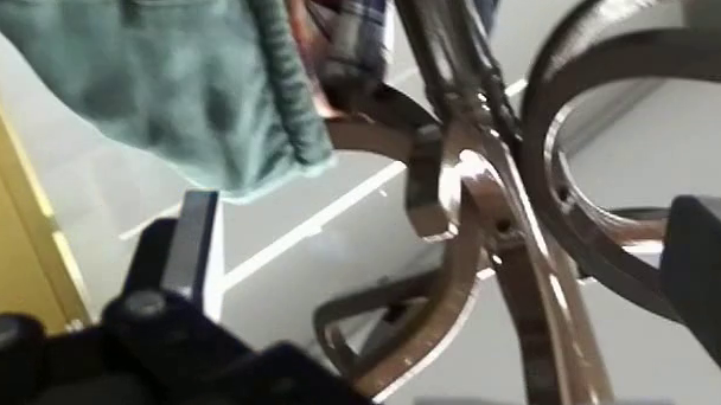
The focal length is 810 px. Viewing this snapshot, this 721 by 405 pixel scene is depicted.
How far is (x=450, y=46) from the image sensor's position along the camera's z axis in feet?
1.379

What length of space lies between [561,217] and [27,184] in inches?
81.07

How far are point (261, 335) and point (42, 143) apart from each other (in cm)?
109.9

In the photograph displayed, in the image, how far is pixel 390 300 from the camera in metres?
0.599

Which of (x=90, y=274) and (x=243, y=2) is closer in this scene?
(x=243, y=2)

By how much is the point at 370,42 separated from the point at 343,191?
272.6 centimetres

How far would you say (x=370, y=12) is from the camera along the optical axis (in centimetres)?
54.3

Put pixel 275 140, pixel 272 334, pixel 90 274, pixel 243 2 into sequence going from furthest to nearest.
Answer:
pixel 272 334 > pixel 90 274 > pixel 275 140 > pixel 243 2

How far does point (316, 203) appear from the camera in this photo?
3.172 meters

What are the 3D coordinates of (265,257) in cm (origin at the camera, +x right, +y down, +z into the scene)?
(-35.5, 20.0, 300.3)

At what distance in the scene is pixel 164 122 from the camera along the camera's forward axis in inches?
14.60

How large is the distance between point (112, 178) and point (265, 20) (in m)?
2.265

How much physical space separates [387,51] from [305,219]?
260.2cm

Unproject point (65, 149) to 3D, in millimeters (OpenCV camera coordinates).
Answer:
(-895, -158, 2391)

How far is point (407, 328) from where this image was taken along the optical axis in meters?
0.488

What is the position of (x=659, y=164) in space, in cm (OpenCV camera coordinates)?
(130.3, -18.0, 371.6)

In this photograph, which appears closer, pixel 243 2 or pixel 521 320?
pixel 243 2

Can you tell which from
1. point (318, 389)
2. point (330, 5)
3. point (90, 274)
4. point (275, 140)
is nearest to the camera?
point (318, 389)

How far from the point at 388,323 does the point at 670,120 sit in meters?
3.848

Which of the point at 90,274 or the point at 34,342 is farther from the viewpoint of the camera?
the point at 90,274

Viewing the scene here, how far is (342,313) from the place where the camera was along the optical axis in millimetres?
652

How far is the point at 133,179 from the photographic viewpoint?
256.4 cm

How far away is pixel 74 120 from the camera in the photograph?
2.406m
